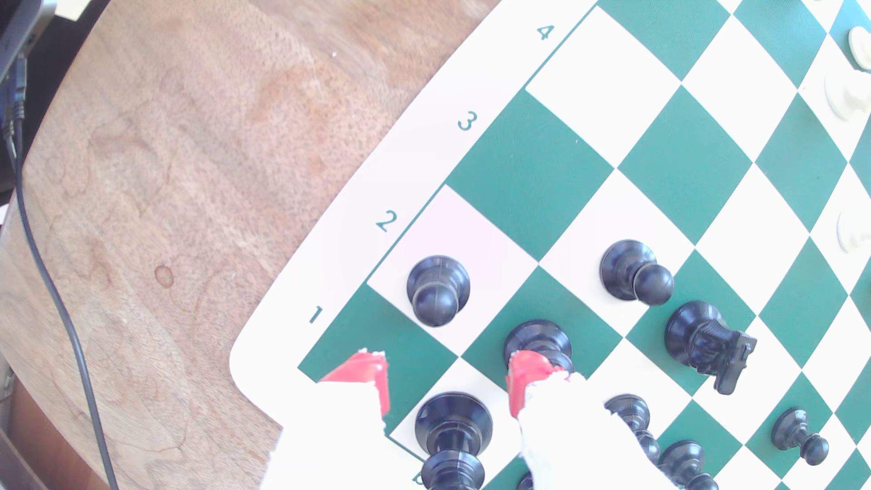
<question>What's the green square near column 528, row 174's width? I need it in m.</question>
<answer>0.037 meters</answer>
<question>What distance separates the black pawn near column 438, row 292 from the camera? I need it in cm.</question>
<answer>14.2 centimeters</answer>
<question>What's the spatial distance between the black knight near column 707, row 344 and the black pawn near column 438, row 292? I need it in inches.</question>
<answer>3.2 inches</answer>
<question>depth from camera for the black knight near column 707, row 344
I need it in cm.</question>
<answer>15.1 centimeters</answer>
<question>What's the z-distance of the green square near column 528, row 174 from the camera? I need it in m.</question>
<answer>0.164 meters</answer>
